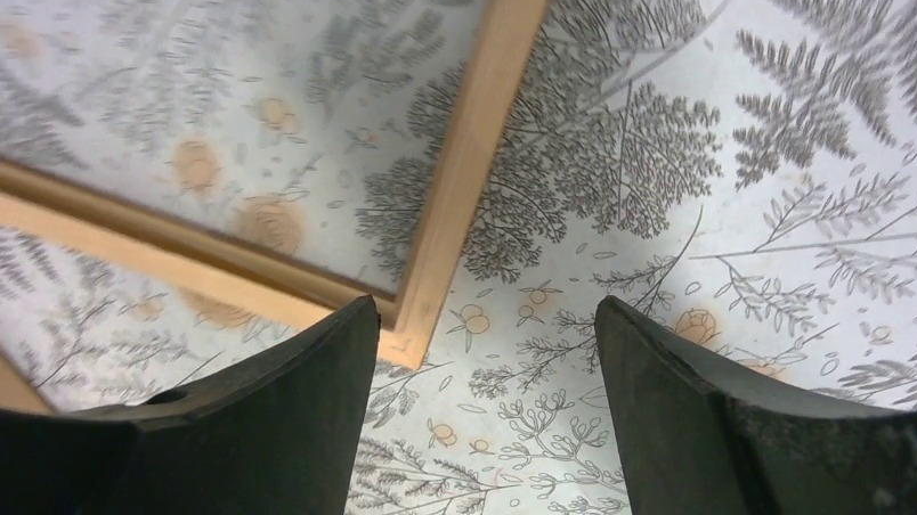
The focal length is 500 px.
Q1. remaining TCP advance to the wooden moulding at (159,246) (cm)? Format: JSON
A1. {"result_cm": 4.9}

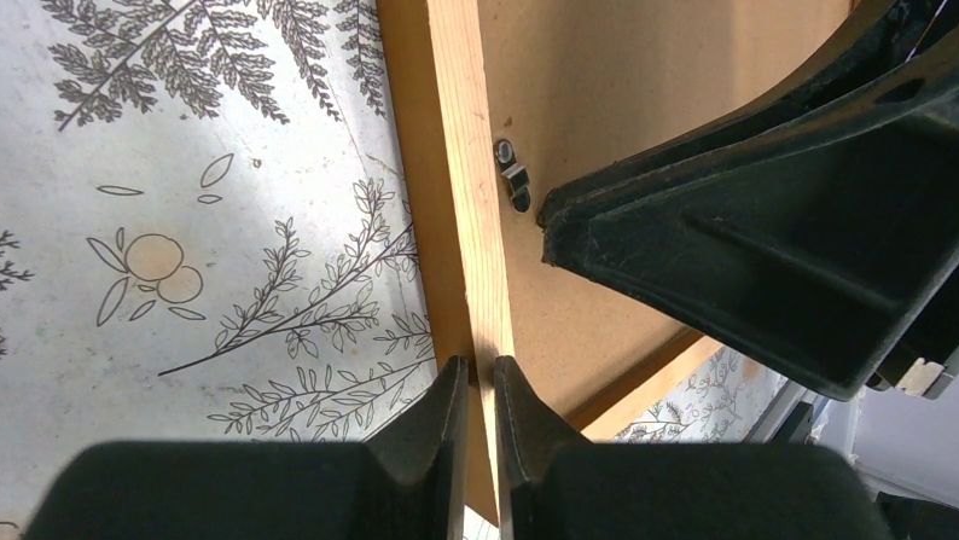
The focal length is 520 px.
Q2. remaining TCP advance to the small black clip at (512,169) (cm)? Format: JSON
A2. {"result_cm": 4.4}

